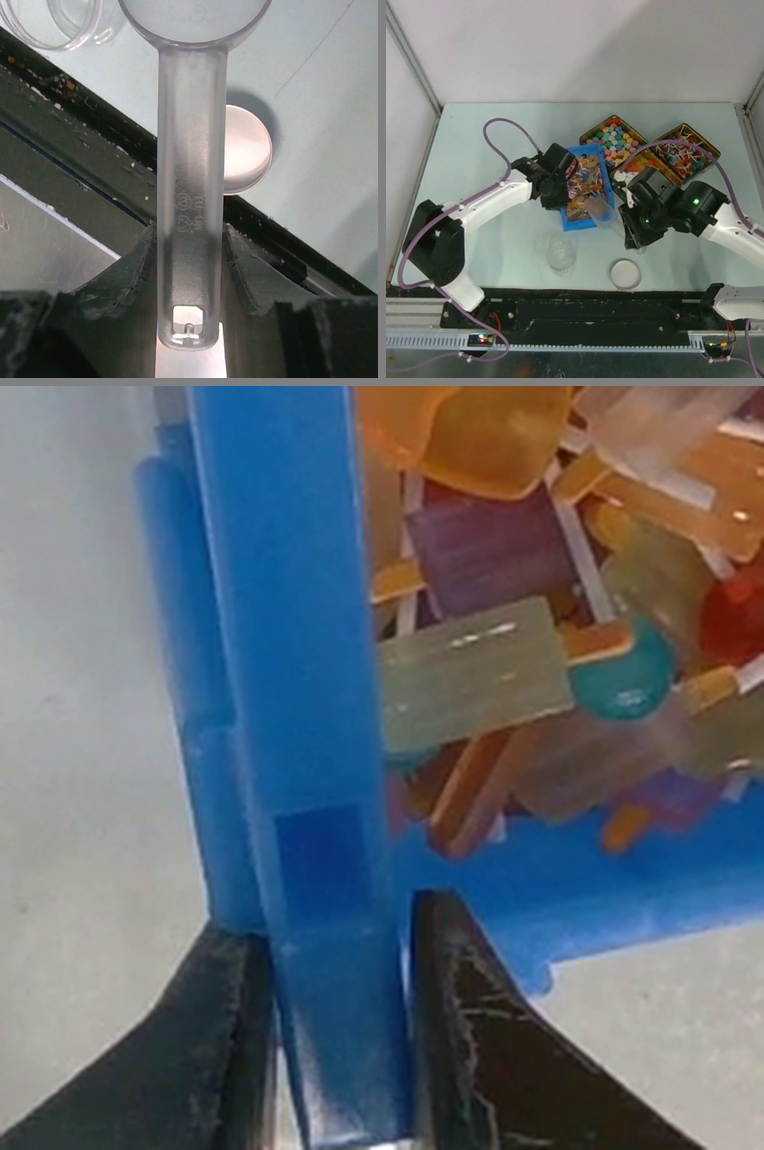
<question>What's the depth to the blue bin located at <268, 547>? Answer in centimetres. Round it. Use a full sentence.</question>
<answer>The depth of the blue bin located at <268, 547> is 11 centimeters.</answer>
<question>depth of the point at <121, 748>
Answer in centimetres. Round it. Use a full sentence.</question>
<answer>Along the camera's viewing axis, the point at <121, 748> is 23 centimeters out.</answer>
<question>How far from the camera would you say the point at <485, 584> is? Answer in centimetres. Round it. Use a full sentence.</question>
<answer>From the lens, the point at <485, 584> is about 19 centimeters away.</answer>
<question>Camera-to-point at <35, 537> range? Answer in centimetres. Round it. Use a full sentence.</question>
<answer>The point at <35, 537> lies at roughly 21 centimeters from the camera.</answer>
